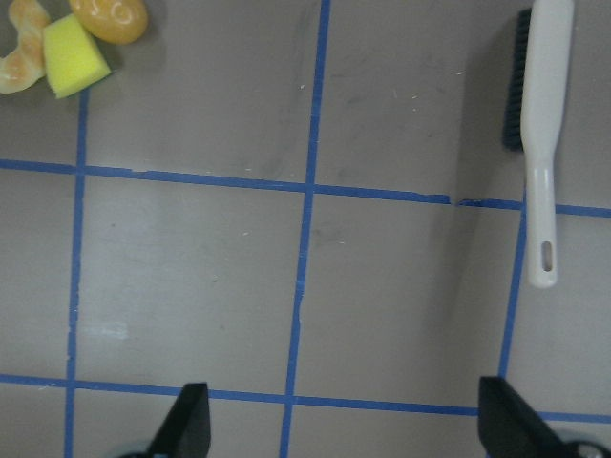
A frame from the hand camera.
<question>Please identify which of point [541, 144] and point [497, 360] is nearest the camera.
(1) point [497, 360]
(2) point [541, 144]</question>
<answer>(2)</answer>
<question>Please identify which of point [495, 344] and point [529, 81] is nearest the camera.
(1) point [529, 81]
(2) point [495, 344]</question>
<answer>(1)</answer>
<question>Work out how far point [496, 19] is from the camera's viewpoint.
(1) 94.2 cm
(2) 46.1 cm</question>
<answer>(2)</answer>
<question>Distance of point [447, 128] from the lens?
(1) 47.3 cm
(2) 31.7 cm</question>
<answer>(1)</answer>
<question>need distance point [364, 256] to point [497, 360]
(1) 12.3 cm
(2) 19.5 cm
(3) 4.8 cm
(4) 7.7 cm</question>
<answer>(2)</answer>
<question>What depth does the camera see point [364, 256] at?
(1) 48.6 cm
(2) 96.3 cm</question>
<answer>(1)</answer>
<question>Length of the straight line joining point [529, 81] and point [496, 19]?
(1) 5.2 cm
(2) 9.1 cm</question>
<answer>(2)</answer>
